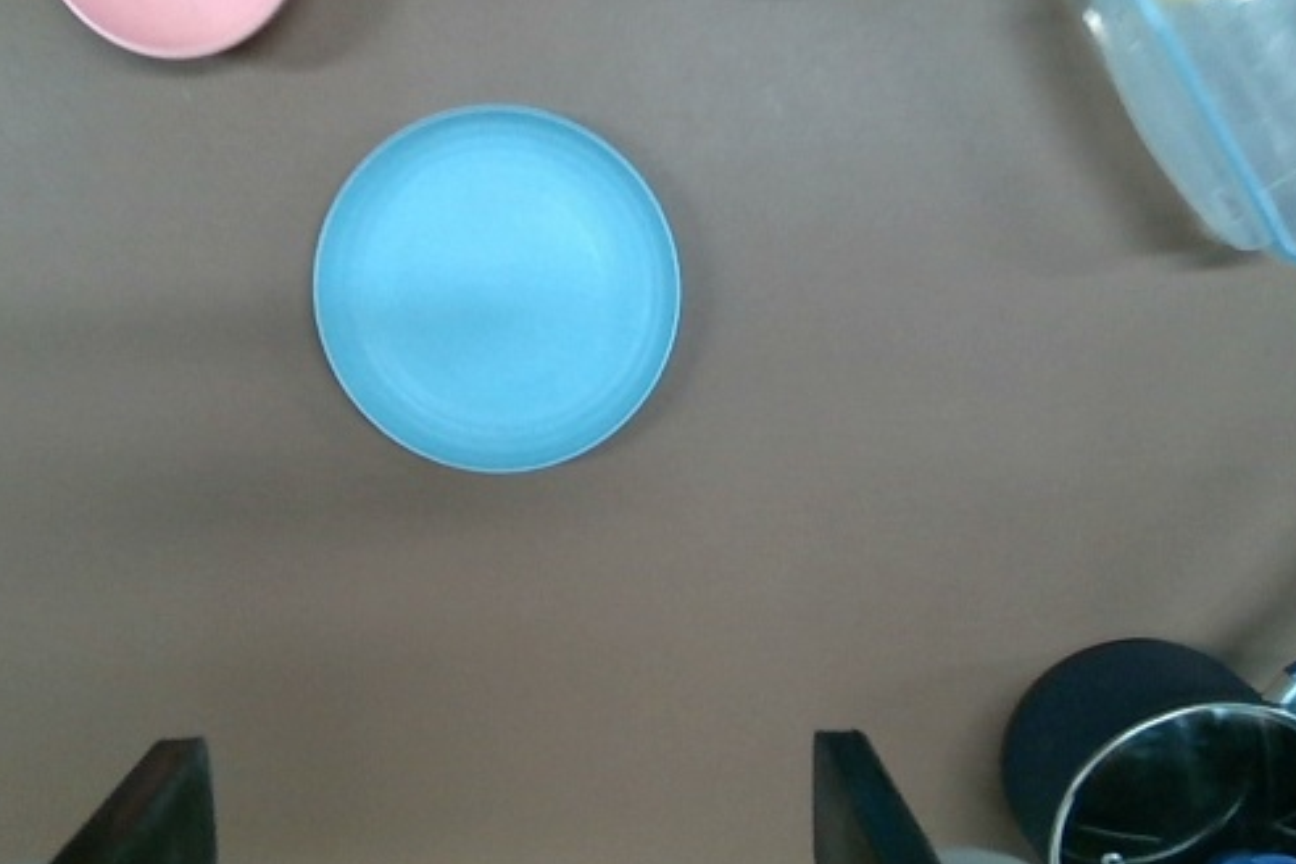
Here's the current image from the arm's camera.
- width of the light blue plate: 20.5 cm
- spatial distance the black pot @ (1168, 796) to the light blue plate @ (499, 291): 47.8 cm
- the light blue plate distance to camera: 57.2 cm
